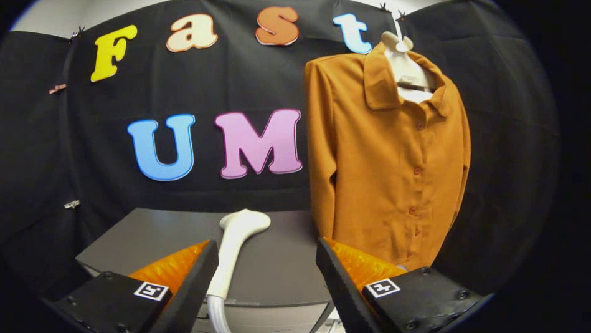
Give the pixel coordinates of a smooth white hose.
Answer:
[222, 328]

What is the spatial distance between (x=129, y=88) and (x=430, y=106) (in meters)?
1.09

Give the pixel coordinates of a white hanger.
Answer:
(405, 70)

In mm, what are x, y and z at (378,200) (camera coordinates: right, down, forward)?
(171, 80, 387)

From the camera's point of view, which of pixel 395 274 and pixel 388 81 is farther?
pixel 388 81

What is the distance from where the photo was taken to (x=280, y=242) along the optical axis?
41.4 cm

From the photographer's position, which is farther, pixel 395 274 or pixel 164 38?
pixel 164 38

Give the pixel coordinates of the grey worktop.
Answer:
[144,235]

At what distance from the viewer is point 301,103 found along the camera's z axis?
2.890ft

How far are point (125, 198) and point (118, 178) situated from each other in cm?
12.4

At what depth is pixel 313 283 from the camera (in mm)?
293

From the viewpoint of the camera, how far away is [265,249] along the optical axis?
38.8 centimetres

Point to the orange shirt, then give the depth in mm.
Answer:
(387, 160), 372 mm

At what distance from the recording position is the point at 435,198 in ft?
1.34

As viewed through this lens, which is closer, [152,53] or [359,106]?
[359,106]

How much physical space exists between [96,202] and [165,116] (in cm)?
68.5

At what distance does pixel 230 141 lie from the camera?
843 millimetres

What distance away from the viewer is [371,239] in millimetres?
405

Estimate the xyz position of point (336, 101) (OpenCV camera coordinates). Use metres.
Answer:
(0.076, -0.129, 0.341)

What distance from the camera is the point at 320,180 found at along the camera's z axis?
35.7cm

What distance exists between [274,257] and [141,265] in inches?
10.89
